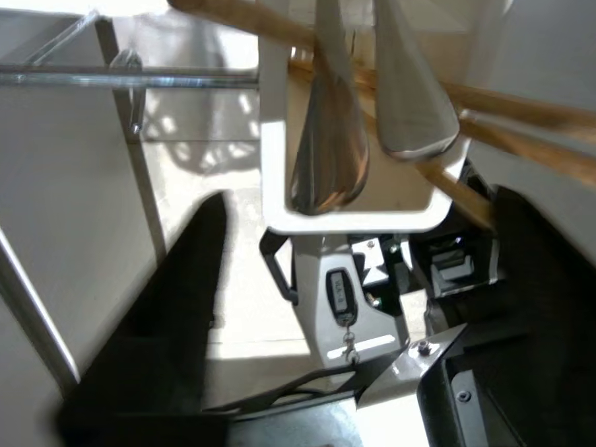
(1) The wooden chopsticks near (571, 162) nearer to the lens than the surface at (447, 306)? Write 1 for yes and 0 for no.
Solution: 1
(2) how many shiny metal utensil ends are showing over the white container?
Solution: there are two of them.
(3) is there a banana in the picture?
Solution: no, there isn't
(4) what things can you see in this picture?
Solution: metal utensils, wooden sticks, a white container, a metal bar, robot parts
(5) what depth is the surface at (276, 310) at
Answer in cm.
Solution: around 118.0 cm
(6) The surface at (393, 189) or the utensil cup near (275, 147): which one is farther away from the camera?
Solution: the surface at (393, 189)
